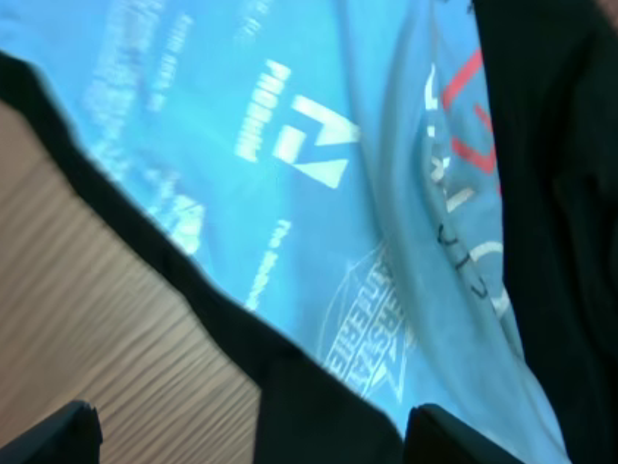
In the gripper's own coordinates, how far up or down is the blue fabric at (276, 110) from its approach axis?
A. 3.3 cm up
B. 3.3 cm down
A
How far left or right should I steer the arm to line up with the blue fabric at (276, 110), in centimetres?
1.3 cm right
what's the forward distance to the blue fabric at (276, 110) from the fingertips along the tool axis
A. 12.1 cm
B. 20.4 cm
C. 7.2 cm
B
